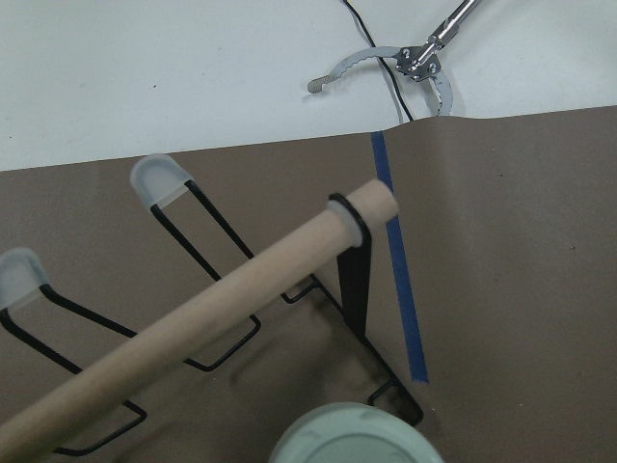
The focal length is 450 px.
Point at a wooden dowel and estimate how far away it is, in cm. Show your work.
Position in the image: (192, 327)
Opposite edges: (162, 318), (187, 356)
Size in pixels = √((187 − 162)² + (356 − 318)²) = 45 px
Real size ≈ 1.3 cm
Distance = focal length × real size / size in pixels = 450 × 1.3 / 45 = 13.0 cm
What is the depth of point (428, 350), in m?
0.293
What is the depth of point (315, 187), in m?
0.350
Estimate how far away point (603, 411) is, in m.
0.271
